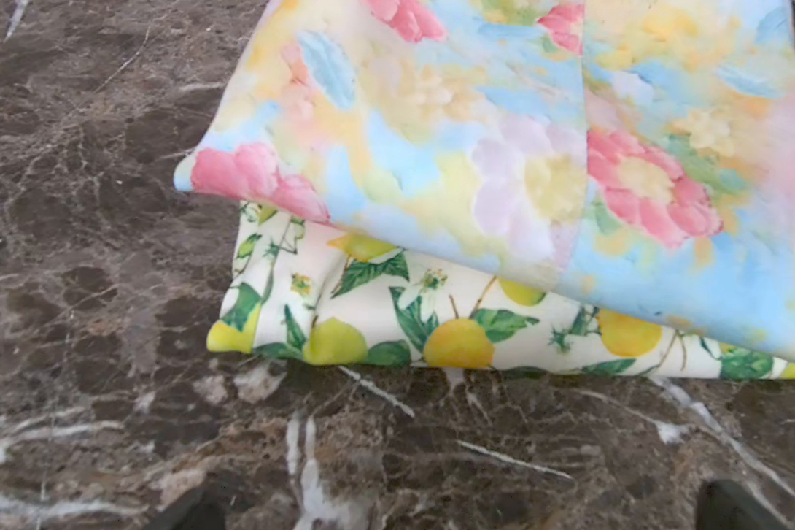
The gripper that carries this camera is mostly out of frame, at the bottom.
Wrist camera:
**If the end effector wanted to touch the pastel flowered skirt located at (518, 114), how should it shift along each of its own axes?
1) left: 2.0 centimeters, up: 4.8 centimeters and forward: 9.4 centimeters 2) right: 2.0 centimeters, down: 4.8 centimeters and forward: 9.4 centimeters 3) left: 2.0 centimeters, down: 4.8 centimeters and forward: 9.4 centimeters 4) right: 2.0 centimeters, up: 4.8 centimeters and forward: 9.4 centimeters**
4

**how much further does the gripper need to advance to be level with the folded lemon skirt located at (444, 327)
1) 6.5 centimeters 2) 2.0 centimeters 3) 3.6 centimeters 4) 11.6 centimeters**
1

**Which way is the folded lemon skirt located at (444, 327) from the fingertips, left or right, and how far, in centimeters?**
Left: 0.4 centimeters

